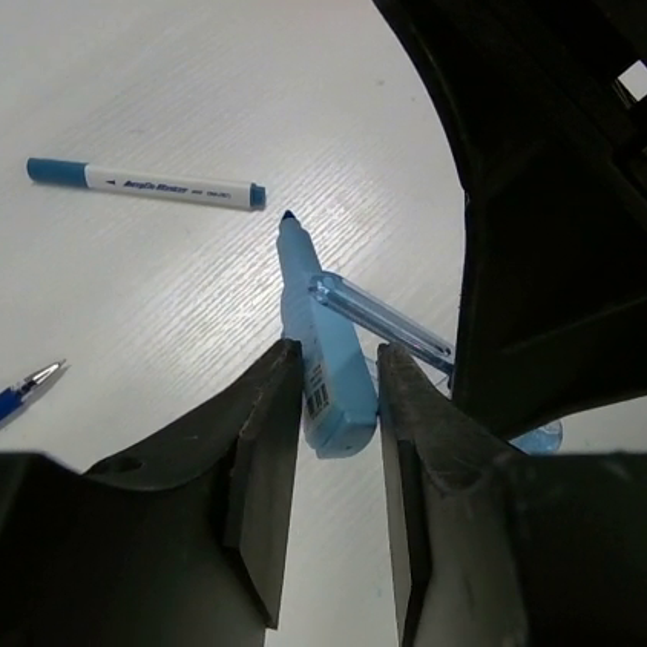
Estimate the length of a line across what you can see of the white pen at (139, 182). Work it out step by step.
Actual size ≈ 12.3 cm
Edges: (26, 169), (265, 198)
Size in pixels = √((265 - 26)² + (198 - 169)²) = 241 px
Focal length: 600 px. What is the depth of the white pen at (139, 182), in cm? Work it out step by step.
Depth = focal length · actual size / size in pixels = 600 · 12.3 / 241 = 30.6 cm
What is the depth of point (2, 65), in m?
0.333
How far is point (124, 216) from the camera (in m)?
0.309
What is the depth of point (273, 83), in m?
0.346
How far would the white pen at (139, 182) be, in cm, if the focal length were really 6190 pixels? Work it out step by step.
Depth = focal length · actual size / size in pixels = 6190 · 12.3 / 241 = 315.9 cm
